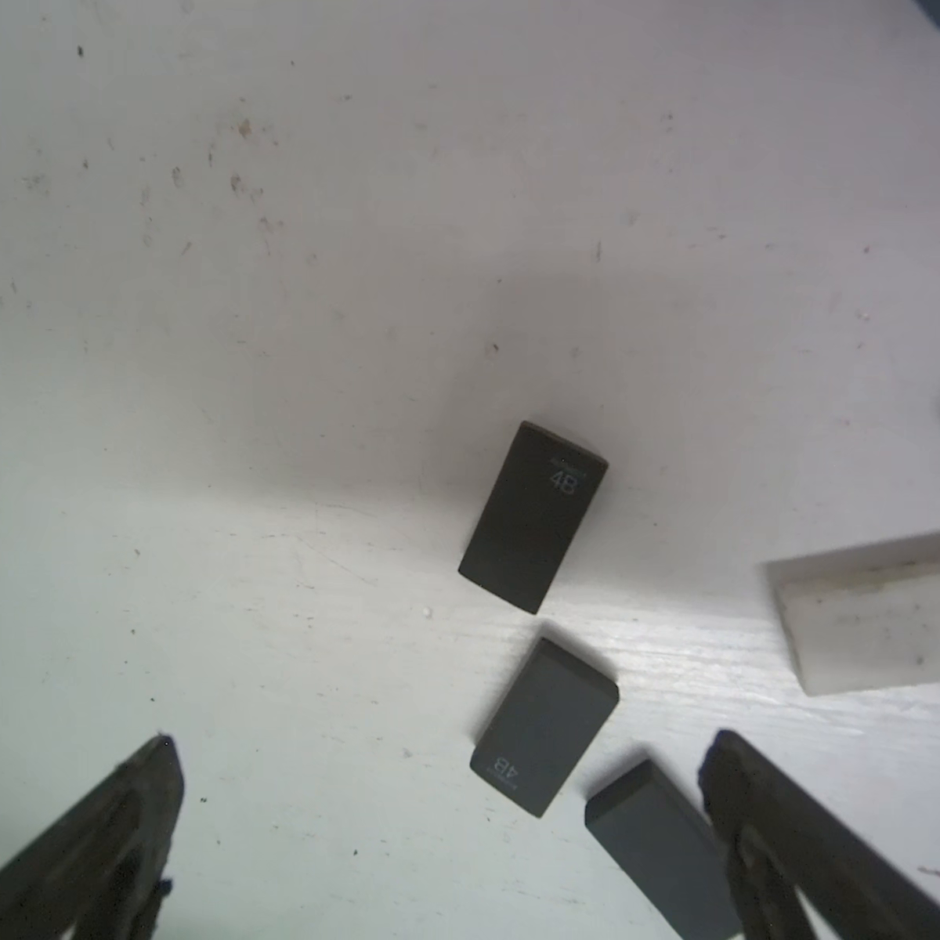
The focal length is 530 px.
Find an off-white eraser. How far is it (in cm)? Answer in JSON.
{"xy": [909, 624], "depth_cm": 12.0}
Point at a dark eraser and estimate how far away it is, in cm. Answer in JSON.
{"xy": [559, 703], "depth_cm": 14.7}
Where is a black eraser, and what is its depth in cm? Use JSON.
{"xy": [643, 820], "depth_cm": 14.6}
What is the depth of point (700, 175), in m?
0.127
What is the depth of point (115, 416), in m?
0.186
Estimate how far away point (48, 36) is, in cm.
17.2
